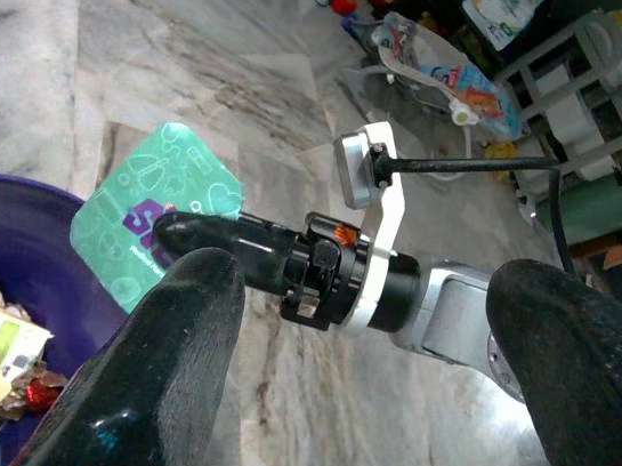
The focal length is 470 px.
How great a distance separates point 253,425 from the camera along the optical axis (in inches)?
34.85

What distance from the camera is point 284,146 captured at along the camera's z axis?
1.293 metres

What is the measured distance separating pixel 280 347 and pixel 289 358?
0.031 metres

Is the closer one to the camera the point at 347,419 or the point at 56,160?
the point at 56,160

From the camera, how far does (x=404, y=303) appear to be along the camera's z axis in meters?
0.272

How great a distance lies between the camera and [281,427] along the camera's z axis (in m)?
0.920

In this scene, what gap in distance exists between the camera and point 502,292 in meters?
0.094

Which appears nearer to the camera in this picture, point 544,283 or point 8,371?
point 544,283

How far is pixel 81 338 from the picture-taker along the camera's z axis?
24.46 inches

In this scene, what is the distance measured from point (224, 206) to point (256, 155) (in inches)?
38.18

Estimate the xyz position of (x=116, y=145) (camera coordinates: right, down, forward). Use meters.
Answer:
(-0.384, -0.173, 0.930)

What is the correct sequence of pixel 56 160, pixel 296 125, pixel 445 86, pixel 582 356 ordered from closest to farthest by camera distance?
pixel 582 356 → pixel 56 160 → pixel 296 125 → pixel 445 86

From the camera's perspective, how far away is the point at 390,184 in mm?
254

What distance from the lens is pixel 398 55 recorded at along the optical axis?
1665 mm

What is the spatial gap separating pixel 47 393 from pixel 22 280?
0.498 ft

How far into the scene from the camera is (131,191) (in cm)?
25.4

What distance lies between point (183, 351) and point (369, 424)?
1.127 metres

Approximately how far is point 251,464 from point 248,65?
3.324 ft

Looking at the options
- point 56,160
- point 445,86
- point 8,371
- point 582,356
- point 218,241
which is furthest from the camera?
point 445,86

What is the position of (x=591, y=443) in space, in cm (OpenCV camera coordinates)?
(4.0, 3.0, 6.4)

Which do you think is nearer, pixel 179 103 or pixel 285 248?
pixel 285 248

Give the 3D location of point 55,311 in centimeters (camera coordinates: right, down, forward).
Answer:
(-34.5, 10.6, 63.6)

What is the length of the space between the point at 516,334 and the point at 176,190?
201mm
